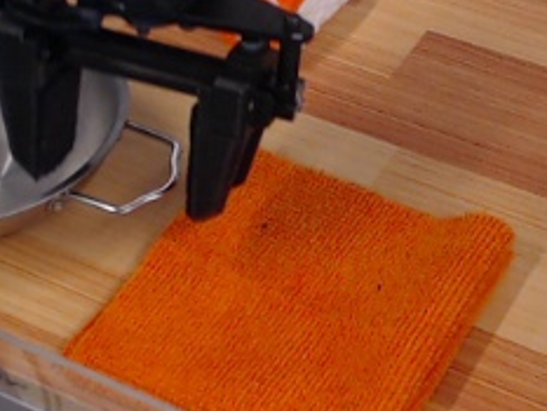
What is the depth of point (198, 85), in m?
0.41
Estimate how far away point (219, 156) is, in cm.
41.3
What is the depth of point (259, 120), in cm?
43.1
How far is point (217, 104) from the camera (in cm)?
40.4
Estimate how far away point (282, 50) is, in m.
0.40
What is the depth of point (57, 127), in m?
0.44
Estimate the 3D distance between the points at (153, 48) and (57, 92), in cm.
4.0
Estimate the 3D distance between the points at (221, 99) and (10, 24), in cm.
6.6
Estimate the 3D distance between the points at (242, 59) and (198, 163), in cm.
3.4
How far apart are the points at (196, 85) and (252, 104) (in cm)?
1.8
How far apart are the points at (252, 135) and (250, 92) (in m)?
0.03
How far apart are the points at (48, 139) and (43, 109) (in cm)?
1.3
